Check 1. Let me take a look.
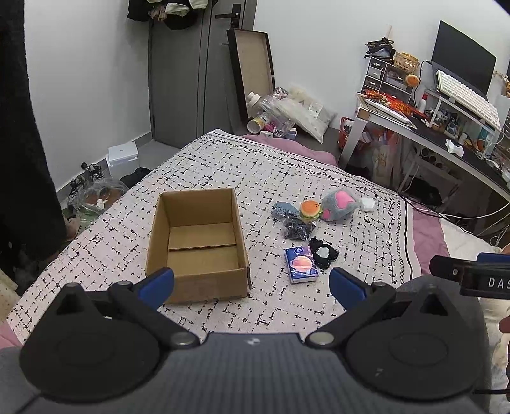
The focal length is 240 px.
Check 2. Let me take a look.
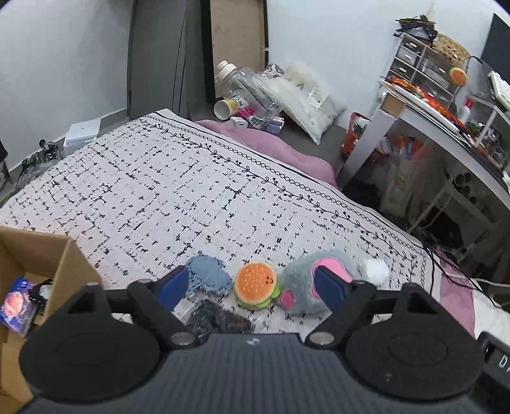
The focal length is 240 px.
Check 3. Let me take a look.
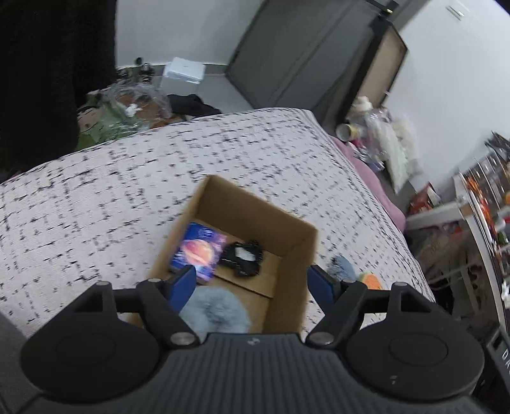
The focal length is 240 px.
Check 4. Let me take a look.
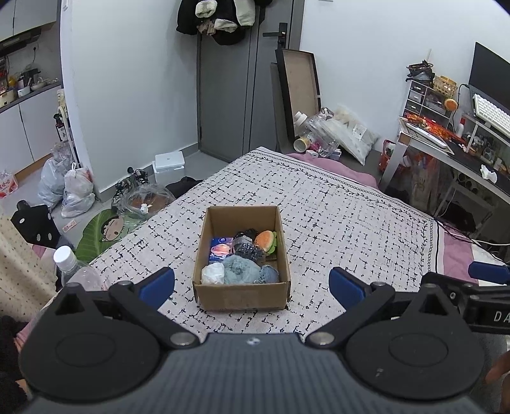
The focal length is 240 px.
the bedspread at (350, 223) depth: 0.61 m.
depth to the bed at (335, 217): 0.63 m.
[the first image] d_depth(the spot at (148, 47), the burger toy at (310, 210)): 0.68 m.
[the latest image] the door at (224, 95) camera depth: 1.50 m.
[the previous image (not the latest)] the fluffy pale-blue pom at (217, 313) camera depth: 0.22 m.
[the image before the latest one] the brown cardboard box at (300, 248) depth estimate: 0.31 m.
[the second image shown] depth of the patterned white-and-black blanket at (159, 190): 0.37 m.
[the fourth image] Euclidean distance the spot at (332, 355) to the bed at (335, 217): 0.61 m.
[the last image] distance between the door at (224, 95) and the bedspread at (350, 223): 1.30 m.
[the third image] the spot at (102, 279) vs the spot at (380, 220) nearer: The spot at (102, 279).
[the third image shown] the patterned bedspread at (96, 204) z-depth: 0.27 m.
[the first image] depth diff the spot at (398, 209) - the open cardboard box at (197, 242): 0.15 m.
